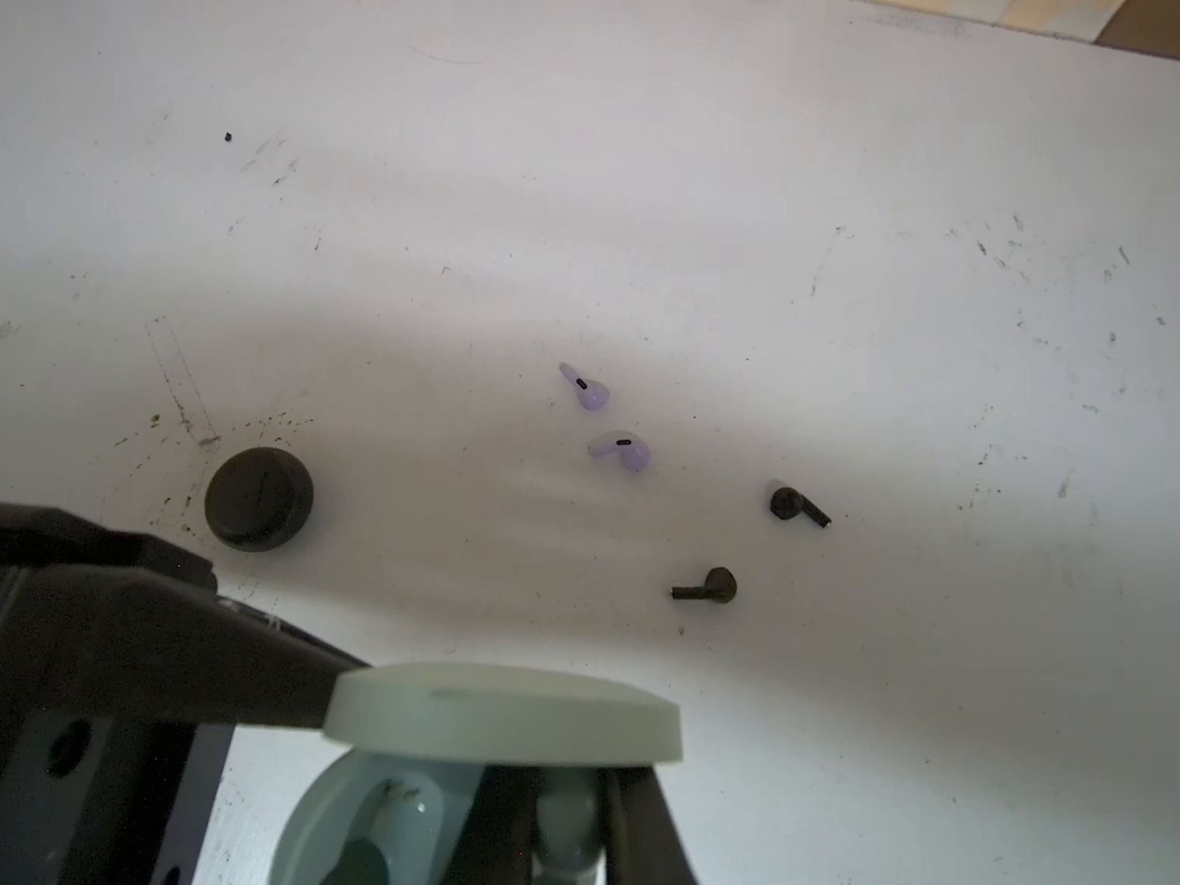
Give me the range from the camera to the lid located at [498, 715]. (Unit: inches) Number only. 2.6
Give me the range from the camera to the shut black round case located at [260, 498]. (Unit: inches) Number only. 9.9
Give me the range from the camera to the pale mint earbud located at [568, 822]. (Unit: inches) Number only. 2.9
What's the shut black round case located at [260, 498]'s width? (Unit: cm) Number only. 4.9
